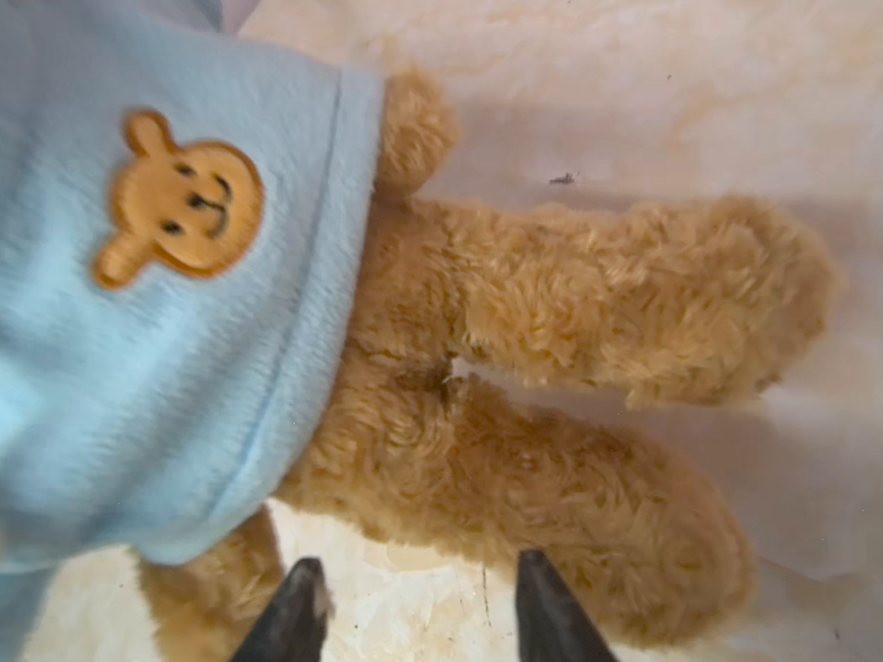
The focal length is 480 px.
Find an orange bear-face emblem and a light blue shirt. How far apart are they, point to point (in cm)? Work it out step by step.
Orange bear-face emblem: at (183, 202), depth ≈ 9.6 cm
Light blue shirt: at (136, 356), depth ≈ 9.3 cm
Gap in the image plane ≈ 2.9 cm
Depth gap = 9.6 - 9.3 = 0.3 cm
Straight-line distance = √(gap in the image plane² + depth gap²) = √(2.9² + 0.3²) = 2.9 cm
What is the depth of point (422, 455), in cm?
11.5
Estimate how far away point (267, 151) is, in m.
0.101
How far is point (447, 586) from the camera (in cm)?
20.8
